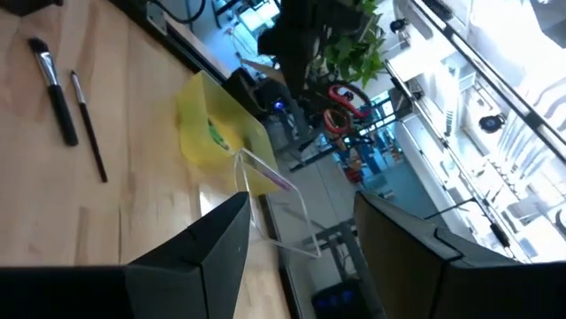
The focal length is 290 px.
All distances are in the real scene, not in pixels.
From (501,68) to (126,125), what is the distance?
3.736 metres

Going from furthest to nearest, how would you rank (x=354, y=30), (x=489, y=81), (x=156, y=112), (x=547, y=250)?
(x=547, y=250) → (x=489, y=81) → (x=156, y=112) → (x=354, y=30)

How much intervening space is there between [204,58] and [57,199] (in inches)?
21.96

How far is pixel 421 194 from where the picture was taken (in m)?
4.603

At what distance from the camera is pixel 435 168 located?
461.4cm

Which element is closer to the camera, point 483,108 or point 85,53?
point 85,53

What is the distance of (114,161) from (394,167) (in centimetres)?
490.3

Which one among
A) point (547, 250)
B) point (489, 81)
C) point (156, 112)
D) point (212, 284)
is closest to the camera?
point (212, 284)

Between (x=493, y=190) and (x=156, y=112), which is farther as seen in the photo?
(x=493, y=190)

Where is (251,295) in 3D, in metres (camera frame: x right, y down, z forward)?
(-0.050, 0.228, 0.476)

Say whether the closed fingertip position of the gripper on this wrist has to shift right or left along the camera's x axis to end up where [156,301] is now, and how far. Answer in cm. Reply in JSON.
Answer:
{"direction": "left", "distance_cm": 2.9}

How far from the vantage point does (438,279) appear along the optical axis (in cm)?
6.5

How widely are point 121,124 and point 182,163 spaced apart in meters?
0.114

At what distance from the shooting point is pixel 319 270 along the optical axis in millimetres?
3344

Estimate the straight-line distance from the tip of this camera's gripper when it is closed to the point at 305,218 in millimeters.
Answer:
504

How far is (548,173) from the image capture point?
3534mm

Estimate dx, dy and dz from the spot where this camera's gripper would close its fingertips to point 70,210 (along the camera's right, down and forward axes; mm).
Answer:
(-216, 33, 168)

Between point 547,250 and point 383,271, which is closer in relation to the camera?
point 383,271

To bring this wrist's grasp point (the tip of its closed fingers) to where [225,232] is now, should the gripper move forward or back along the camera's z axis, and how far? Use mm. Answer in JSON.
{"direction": "back", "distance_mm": 35}

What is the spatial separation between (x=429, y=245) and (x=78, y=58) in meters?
0.461

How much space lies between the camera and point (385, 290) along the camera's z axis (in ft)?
0.299

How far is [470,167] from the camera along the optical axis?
4.444 meters

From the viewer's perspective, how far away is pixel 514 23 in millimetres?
2633

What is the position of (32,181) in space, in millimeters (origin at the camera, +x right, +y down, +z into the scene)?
(-227, 21, 259)

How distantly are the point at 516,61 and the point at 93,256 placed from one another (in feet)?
12.093

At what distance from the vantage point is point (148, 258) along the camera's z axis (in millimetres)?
61

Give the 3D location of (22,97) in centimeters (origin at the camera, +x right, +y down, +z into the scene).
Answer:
(-26.1, -6.0, 28.6)
